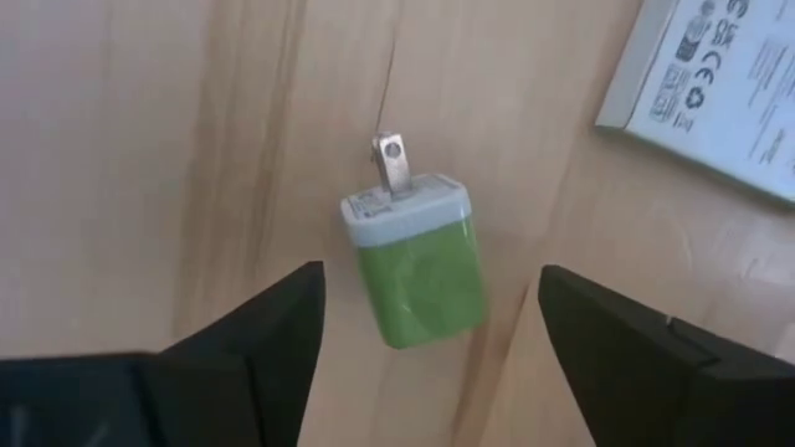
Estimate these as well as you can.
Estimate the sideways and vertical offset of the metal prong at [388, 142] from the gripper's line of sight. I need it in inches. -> left 0.5in / up 1.5in
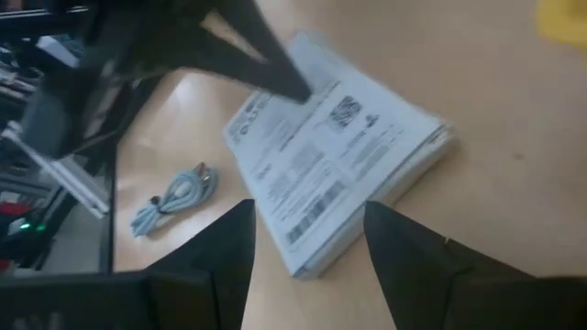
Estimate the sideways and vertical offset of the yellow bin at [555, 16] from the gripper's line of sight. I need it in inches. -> right 1.4in / up 2.4in
